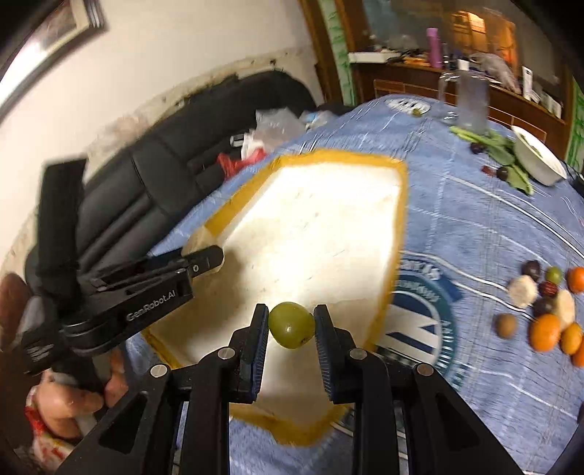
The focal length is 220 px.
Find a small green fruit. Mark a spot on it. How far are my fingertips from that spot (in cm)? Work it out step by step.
Where the fingertips would meet: at (290, 313), depth ≈ 12.9 cm
Small green fruit: at (291, 323), depth ≈ 11.2 cm
Forward = object depth - fingertip depth = 11.2 - 12.9 = -1.7 cm
Right of the fingertips ≈ 0.0 cm
Down from the fingertips ≈ 0.1 cm
Total distance = sqrt(forward^2 + right^2 + down^2) = sqrt((-1.7)^2 + 0.0^2 + 0.1^2) = 1.7 cm
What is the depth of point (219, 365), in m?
0.07
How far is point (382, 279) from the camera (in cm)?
18.7
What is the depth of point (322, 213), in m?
0.26
